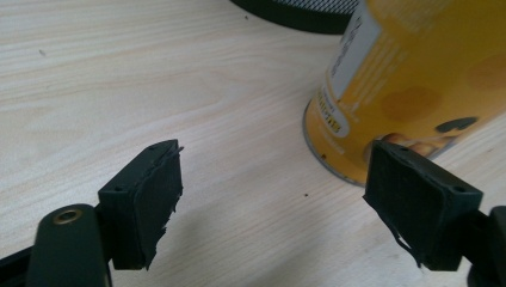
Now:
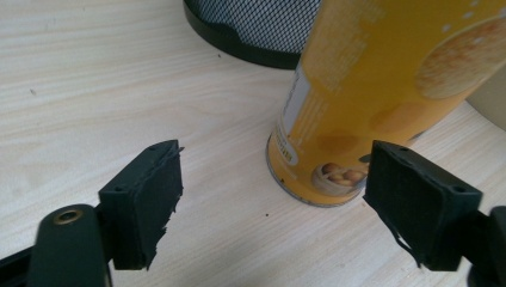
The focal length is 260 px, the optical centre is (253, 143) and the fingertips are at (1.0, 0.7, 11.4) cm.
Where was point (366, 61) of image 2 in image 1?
out of view
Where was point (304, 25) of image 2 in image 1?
out of view
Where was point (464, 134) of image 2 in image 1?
out of view
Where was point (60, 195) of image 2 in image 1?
[72, 165]
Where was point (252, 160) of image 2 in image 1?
[287, 133]
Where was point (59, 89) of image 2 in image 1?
[70, 50]
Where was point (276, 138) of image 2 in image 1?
[319, 105]
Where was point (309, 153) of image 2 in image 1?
[367, 121]
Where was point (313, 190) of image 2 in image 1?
[362, 168]
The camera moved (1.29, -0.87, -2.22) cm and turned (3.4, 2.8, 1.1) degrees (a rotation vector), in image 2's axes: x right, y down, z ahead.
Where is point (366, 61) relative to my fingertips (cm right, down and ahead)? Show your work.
Same point in image 1: out of view, so can't triangulate
Depth ≈ 8.7 cm
Right of the camera = (x - centre x) · depth / focal length = (366 - 253) · 8.7 / 260 = 3.8 cm
Down from the camera = (y - centre y) · depth / focal length = (61 - 143) · 8.7 / 260 = -2.7 cm
From the fingertips = (right, down, depth) - fingertips = (3.8, -2.7, 8.7) - (1.0, 0.7, 11.4) = (2.8, -3.4, -2.7) cm
Would closing now pinch that exact spot? no
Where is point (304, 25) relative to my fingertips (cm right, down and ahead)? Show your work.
Same point in image 1: out of view, so can't triangulate
Depth ≈ 20.1 cm
Right of the camera = (x - centre x) · depth / focal length = (304 - 253) · 20.1 / 260 = 3.9 cm
Down from the camera = (y - centre y) · depth / focal length = (25 - 143) · 20.1 / 260 = -9.1 cm
From the fingertips = (right, down, depth) - fingertips = (3.9, -9.1, 20.1) - (1.0, 0.7, 11.4) = (2.9, -9.8, 8.7) cm
Would closing now pinch that exact spot? no
